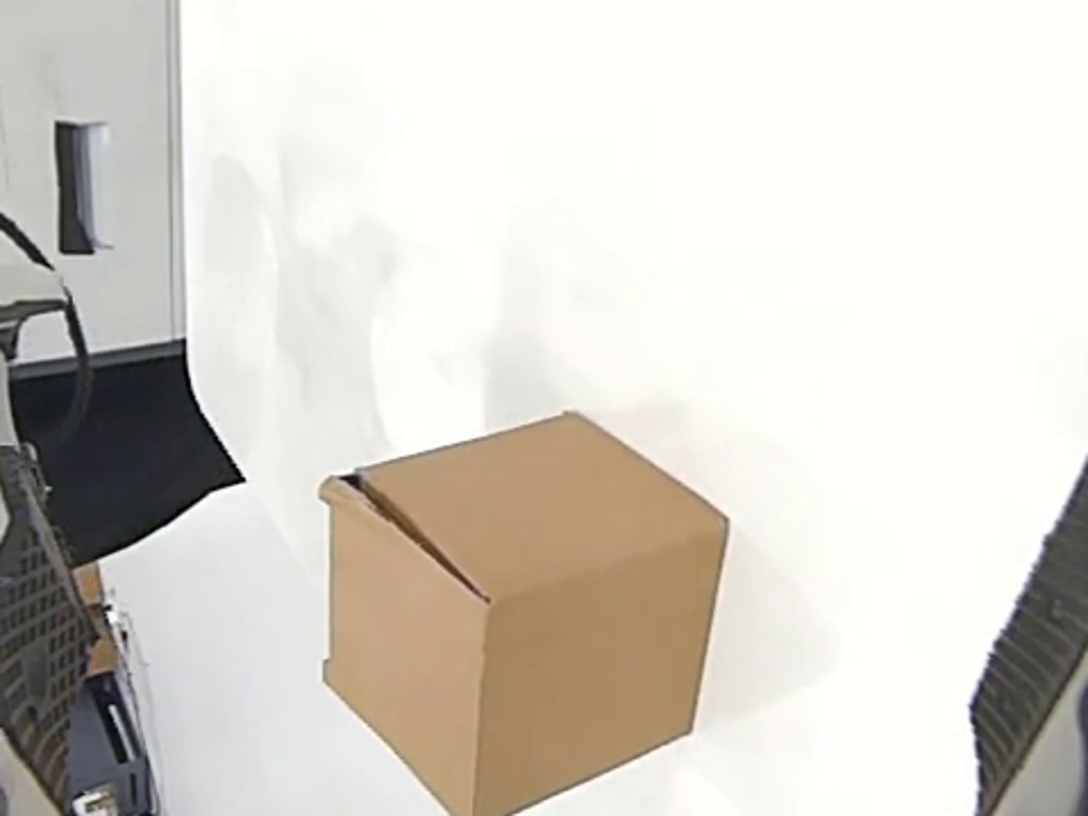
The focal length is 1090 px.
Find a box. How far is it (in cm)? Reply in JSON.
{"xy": [519, 585], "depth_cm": 27.3}
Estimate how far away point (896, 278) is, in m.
0.246
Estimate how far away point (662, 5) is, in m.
0.295
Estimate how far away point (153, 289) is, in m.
1.025
